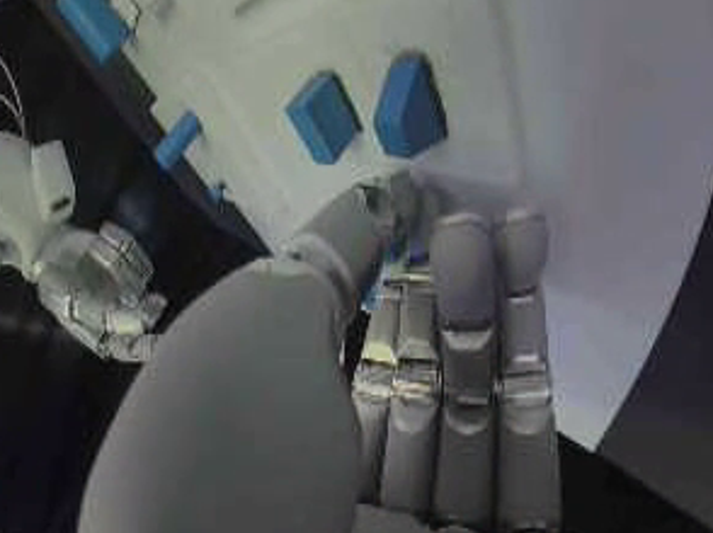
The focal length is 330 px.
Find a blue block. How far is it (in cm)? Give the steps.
Location: (411, 117)
Edge pixels: (411, 54), (411, 156)
Size in the image = 156 - 54 = 102 px
Actual size ~ 2.2 cm
Depth = focal length * actual size / size in the image = 330 * 2.2 / 102 = 7.1 cm
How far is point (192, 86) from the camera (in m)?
0.19
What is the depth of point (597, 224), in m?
0.07
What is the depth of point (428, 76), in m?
0.07
